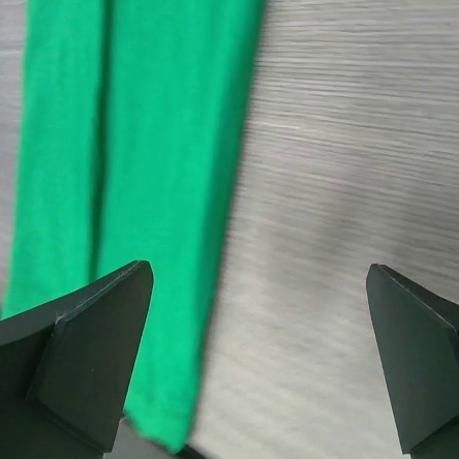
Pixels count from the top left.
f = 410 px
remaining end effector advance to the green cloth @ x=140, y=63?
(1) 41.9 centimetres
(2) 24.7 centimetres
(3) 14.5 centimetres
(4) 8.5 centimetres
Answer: (3)
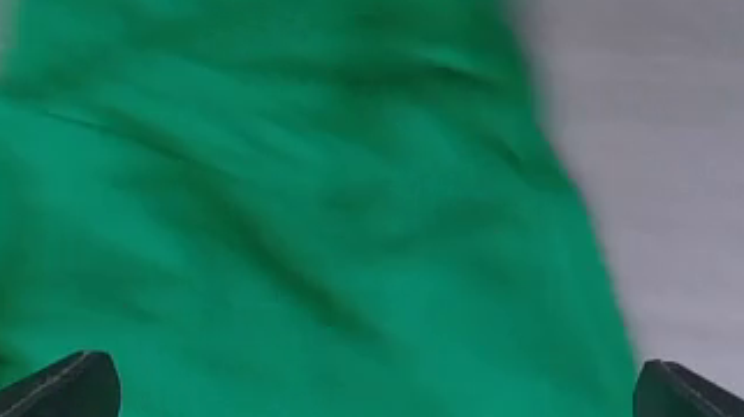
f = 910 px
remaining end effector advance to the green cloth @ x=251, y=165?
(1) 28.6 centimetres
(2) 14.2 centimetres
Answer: (2)
